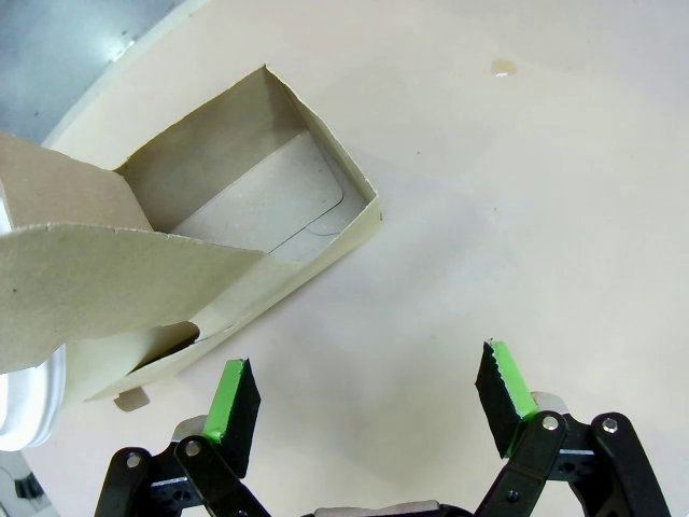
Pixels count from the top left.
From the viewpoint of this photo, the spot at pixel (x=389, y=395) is 23.5cm away.
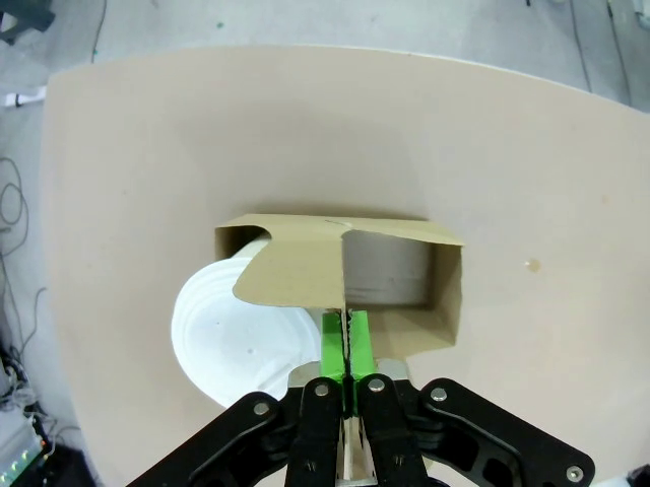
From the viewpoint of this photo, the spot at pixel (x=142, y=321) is 37.4cm away.
